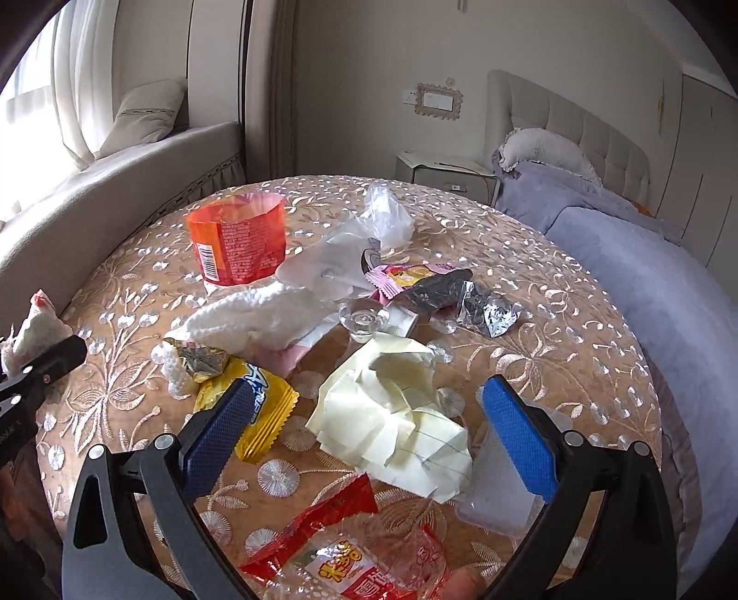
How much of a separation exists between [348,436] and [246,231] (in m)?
0.141

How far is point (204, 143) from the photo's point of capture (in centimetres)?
63.4

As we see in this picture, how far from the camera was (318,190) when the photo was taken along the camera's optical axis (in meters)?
0.490

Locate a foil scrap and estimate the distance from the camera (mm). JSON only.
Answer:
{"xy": [489, 314], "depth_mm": 233}

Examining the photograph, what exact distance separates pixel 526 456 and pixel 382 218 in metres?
0.288

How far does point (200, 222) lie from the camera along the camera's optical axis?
0.166 metres

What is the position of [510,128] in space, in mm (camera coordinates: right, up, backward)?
(797, 977, -1209)

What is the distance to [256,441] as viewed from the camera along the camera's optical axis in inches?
4.93

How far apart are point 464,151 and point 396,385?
1726mm

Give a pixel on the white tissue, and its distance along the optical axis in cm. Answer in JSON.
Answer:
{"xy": [258, 319], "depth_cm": 15.6}

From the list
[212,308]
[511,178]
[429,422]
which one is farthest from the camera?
[511,178]

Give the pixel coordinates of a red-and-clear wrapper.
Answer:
[342,549]

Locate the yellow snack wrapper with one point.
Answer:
(258, 406)

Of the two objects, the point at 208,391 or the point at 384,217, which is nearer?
the point at 208,391

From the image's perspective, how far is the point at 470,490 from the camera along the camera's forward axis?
13.6 centimetres

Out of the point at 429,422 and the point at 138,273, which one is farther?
the point at 138,273

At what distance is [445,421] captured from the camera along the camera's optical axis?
113mm

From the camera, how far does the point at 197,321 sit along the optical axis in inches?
5.44

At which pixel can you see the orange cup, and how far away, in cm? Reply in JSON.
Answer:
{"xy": [238, 243], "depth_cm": 17.6}

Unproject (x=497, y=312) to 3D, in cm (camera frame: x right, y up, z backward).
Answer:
(11.5, -0.8, -23.3)

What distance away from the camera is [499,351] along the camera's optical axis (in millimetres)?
226

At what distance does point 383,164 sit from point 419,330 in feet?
4.865

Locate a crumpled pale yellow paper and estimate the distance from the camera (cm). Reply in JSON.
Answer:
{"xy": [392, 416], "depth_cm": 11.3}
